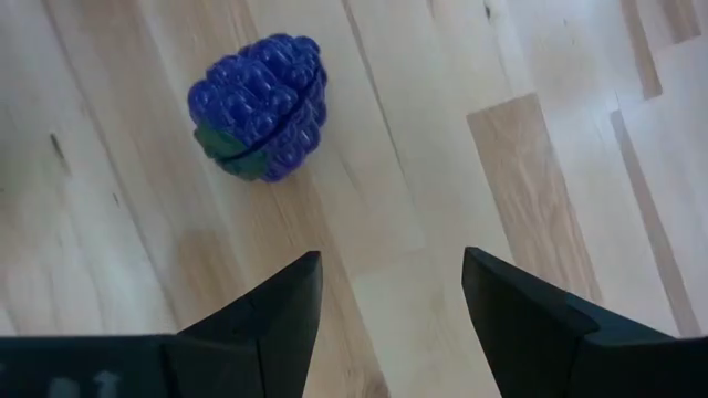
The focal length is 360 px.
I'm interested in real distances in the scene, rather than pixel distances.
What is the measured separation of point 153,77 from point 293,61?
0.069 m

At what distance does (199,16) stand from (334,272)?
0.435 feet

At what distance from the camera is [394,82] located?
0.590 feet

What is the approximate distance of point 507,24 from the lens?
196mm

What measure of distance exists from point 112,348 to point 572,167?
225 millimetres

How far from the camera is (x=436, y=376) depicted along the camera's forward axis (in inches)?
7.09

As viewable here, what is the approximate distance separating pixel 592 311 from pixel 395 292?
0.117m

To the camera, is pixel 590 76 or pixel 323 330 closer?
pixel 323 330

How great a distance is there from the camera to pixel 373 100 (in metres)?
0.177

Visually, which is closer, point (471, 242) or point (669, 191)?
point (471, 242)

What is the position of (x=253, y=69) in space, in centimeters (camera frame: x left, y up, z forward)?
(3.6, 4.6, 12.3)

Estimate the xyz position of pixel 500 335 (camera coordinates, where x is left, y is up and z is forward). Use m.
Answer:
(-0.033, -0.030, 0.082)

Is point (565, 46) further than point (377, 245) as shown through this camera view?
Yes

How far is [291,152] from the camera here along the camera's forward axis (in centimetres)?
13.2

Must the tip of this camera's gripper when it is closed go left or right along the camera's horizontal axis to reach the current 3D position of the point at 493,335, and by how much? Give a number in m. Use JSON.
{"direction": "right", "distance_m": 0.023}

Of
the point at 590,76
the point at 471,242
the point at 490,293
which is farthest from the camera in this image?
the point at 590,76

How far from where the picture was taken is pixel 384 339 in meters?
0.175

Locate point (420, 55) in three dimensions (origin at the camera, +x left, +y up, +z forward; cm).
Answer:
(-3.3, 7.6, 18.3)

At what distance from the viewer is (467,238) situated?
0.186m

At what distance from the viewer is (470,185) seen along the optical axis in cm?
18.7

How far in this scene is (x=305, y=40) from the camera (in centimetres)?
14.4

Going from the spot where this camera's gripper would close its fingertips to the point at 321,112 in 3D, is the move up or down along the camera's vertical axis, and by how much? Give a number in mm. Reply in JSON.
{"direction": "up", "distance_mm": 56}

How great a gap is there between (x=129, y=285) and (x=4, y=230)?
5.1 centimetres

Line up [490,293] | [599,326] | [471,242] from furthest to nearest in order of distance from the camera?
[471,242] > [490,293] > [599,326]

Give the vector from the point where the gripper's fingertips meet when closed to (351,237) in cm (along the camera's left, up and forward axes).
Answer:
(1.3, 0.3, 6.3)

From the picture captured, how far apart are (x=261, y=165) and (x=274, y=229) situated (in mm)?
44

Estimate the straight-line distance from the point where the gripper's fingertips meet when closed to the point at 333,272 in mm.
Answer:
66
